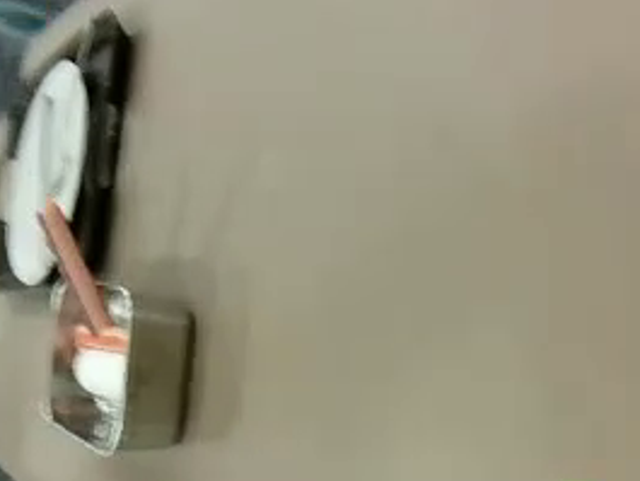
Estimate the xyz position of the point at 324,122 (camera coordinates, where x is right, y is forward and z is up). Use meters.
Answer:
(0.003, 0.537, 0.073)

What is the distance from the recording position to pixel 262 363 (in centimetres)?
55.5

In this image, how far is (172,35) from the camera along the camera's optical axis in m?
0.76

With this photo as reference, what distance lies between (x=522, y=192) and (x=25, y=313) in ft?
2.60

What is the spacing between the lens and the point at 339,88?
1.735 feet

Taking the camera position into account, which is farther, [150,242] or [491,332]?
[150,242]

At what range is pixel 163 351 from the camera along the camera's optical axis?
0.62 meters

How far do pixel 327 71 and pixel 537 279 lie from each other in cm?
22.5

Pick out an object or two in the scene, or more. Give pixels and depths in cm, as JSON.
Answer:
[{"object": "table", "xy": [556, 122], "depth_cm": 37.9}]

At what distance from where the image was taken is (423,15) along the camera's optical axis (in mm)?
469

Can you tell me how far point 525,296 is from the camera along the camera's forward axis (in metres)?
0.38

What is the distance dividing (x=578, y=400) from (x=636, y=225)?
7.6 cm

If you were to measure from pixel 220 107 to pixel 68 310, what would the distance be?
0.767ft

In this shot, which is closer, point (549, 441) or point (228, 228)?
point (549, 441)

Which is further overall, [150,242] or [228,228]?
[150,242]

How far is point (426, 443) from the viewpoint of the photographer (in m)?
0.42

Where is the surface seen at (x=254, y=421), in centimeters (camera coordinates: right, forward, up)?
(-4.2, 55.1, -11.6)

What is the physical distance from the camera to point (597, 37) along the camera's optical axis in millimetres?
365
